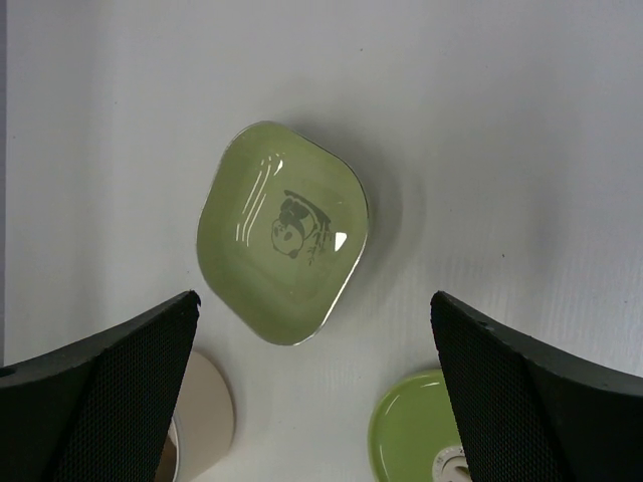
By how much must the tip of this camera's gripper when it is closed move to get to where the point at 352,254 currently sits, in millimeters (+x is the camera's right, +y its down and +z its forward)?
(24, -13, 118)

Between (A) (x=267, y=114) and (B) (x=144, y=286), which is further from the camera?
(B) (x=144, y=286)

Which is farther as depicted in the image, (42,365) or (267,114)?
(267,114)

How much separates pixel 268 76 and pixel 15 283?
0.583m

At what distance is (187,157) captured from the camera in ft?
1.250

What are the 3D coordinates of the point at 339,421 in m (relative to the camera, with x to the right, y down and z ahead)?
(0.013, 0.132, 0.293)

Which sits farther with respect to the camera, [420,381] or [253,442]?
[253,442]

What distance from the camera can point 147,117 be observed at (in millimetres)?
417

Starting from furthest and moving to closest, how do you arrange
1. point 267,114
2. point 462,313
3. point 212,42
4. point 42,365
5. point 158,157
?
point 158,157 → point 212,42 → point 267,114 → point 462,313 → point 42,365

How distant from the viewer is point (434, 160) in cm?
24.7

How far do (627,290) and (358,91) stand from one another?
20.0cm

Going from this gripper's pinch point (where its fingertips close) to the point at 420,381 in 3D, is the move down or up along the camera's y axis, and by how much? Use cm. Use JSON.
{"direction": "down", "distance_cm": 6.6}

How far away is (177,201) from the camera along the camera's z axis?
392 millimetres

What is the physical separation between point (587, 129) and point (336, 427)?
253mm

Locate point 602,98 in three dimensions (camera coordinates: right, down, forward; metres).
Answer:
(0.143, -0.074, 0.199)

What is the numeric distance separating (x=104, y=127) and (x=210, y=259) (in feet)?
0.872

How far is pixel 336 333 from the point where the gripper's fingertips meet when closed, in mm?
151

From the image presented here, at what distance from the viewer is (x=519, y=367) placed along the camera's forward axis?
0.275 ft

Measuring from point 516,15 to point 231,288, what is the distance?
0.871 feet

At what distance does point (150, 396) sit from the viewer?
0.107 m

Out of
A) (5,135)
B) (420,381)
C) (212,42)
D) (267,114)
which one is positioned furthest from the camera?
(5,135)

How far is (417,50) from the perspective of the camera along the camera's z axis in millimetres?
251

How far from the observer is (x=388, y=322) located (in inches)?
10.56

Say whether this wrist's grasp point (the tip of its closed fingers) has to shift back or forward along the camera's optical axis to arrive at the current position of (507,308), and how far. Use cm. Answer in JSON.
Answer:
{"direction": "forward", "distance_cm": 7.7}

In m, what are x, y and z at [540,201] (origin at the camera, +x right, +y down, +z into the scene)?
(0.121, -0.024, 0.215)

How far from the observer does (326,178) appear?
0.932 feet

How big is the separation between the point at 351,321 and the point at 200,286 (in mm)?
166
